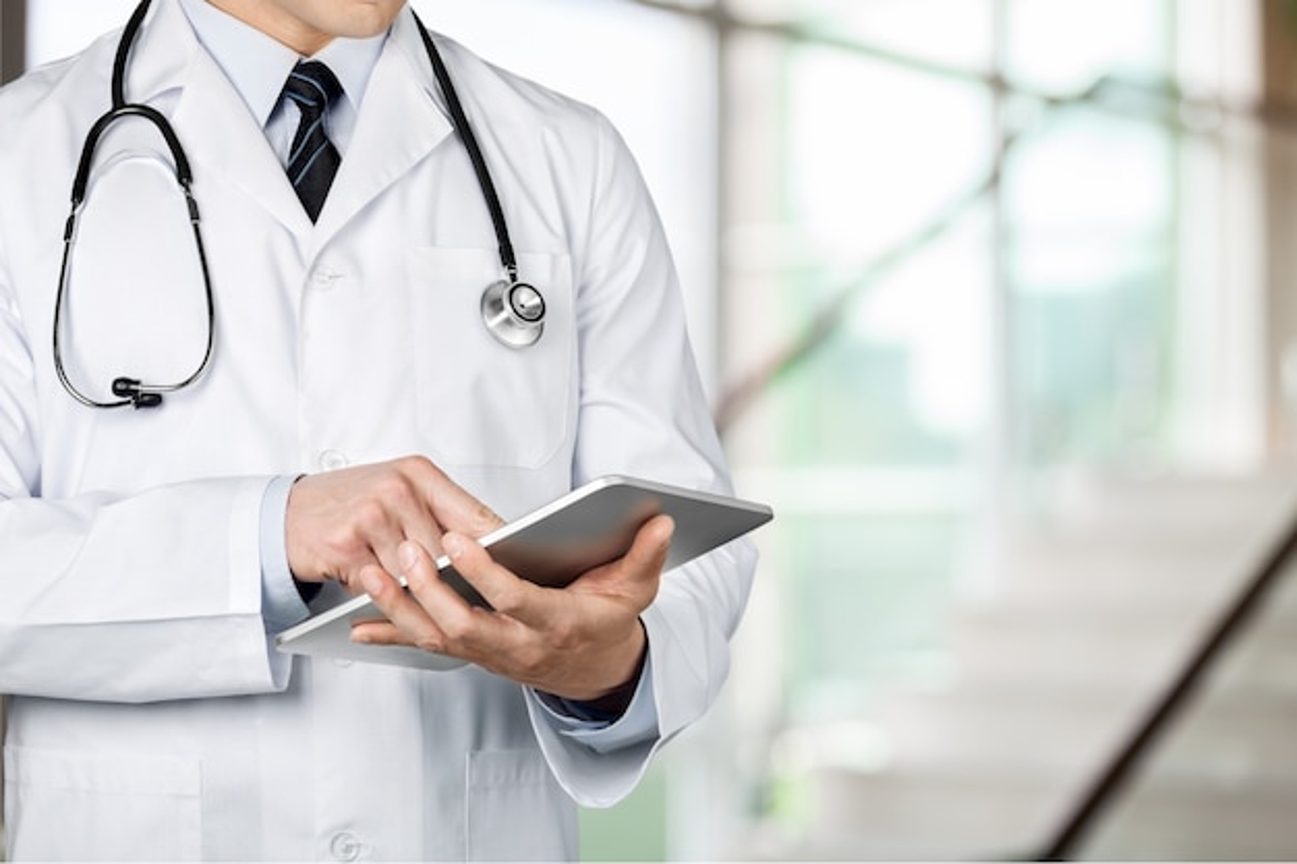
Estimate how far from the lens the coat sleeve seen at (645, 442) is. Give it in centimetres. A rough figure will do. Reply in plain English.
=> The depth of the coat sleeve seen at (645, 442) is 194 centimeters.
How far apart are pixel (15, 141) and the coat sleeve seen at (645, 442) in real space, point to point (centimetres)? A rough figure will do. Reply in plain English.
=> The vector from pixel (15, 141) to the coat sleeve seen at (645, 442) has a length of 46 centimeters.
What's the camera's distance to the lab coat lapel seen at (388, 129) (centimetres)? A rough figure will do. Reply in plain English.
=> From where the picture was taken, the lab coat lapel seen at (388, 129) is about 194 centimeters away.
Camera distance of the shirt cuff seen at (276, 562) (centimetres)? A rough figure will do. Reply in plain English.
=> The shirt cuff seen at (276, 562) is at a depth of 176 centimeters.
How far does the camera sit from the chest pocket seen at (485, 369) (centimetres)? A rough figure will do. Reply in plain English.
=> The distance from the camera to the chest pocket seen at (485, 369) is 192 centimeters.
